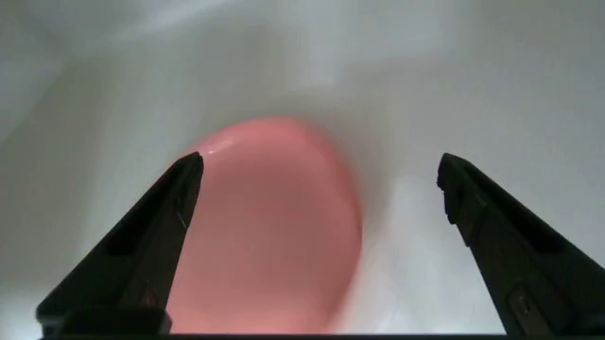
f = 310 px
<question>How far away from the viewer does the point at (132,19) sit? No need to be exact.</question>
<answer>Looking through the camera, the point at (132,19) is about 43 cm away.</answer>
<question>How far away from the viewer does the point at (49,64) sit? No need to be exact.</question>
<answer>Looking through the camera, the point at (49,64) is about 50 cm away.</answer>
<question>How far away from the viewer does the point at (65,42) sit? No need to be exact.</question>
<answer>Looking through the camera, the point at (65,42) is about 47 cm away.</answer>
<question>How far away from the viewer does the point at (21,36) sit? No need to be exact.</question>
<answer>Looking through the camera, the point at (21,36) is about 47 cm away.</answer>
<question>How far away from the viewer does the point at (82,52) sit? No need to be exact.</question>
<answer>Looking through the camera, the point at (82,52) is about 48 cm away.</answer>
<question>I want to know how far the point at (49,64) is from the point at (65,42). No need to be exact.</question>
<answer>distance from the point at (49,64) to the point at (65,42) is roughly 6 cm</answer>
